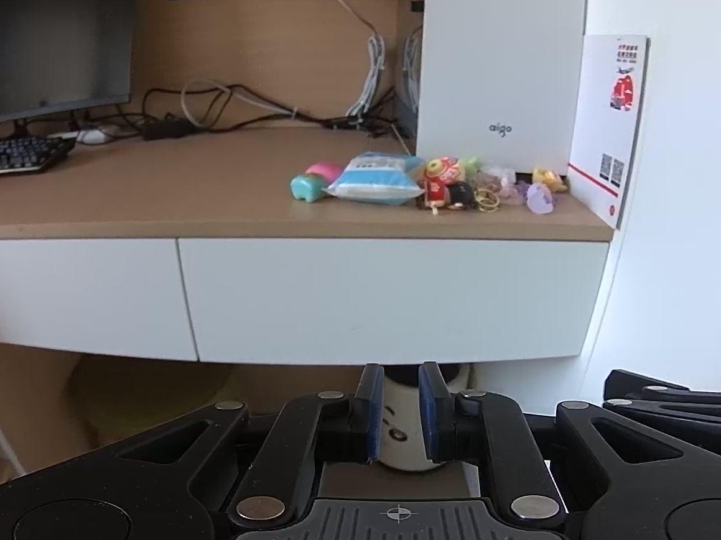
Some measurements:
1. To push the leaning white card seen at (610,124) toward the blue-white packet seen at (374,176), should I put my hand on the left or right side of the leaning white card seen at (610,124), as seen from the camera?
right
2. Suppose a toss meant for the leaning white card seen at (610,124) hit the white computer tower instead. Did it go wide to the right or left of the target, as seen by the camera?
left
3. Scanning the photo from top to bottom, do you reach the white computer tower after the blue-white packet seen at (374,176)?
no
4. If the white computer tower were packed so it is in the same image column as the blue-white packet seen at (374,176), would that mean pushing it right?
no
